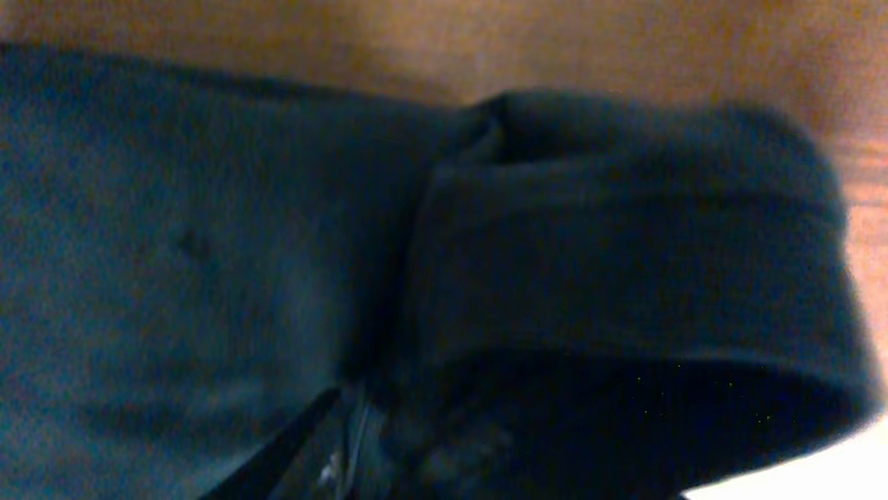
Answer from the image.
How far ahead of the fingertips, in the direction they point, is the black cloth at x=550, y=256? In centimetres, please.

4.6 cm forward.

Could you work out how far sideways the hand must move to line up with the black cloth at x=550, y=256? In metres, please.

I'd say 0.031 m right.

